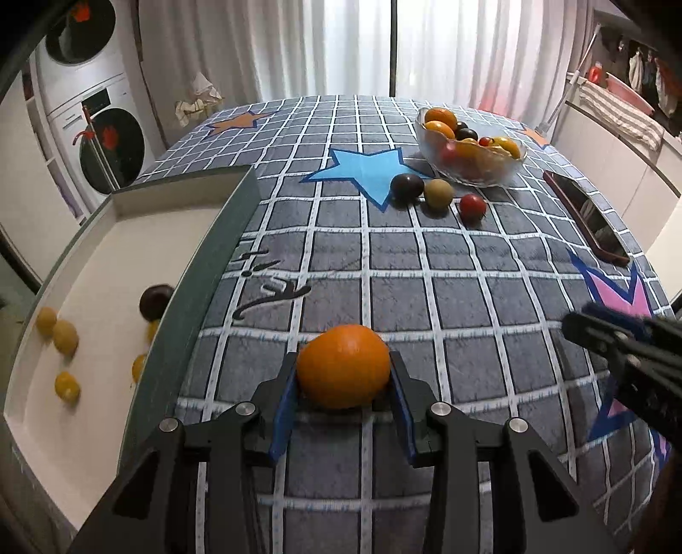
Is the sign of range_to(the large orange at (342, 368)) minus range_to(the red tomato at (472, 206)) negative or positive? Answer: Negative
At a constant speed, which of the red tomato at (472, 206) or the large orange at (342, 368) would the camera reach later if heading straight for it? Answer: The red tomato
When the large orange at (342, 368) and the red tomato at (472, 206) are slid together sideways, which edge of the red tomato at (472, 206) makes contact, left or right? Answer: Left
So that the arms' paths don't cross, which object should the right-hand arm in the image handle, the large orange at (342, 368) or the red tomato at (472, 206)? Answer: The red tomato
